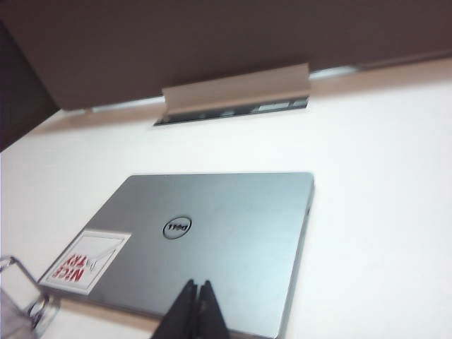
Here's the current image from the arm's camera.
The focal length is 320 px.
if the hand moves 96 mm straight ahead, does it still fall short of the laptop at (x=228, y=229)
Yes
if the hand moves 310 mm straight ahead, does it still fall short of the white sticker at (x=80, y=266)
No
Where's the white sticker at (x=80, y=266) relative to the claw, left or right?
Left
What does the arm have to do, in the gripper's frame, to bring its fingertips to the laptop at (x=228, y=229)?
2 mm to the right, 186 mm down, 231 mm forward
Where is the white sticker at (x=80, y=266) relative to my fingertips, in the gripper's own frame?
187 mm to the left, 242 mm down, 221 mm forward
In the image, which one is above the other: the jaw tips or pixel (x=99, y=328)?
The jaw tips
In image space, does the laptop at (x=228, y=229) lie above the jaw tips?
Yes
